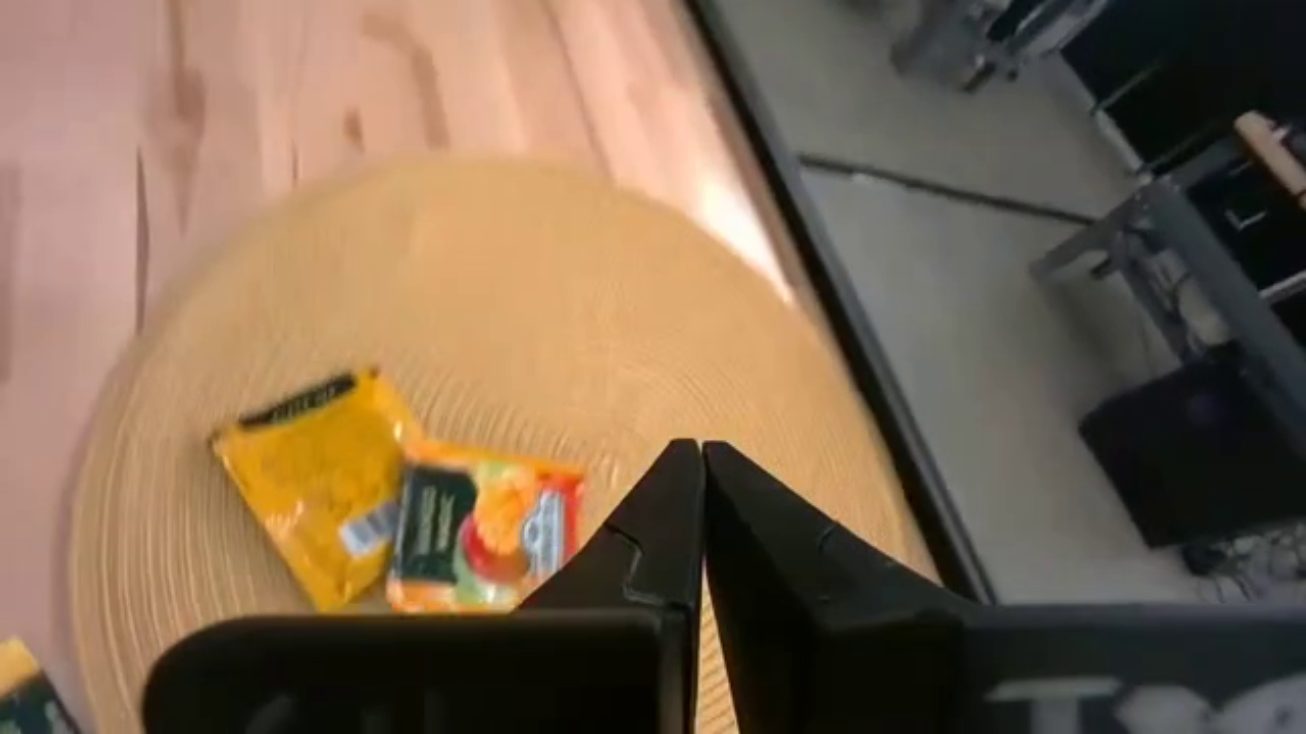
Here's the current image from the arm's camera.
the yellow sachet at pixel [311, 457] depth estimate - 231 millimetres
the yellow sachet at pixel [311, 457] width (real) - 61 millimetres
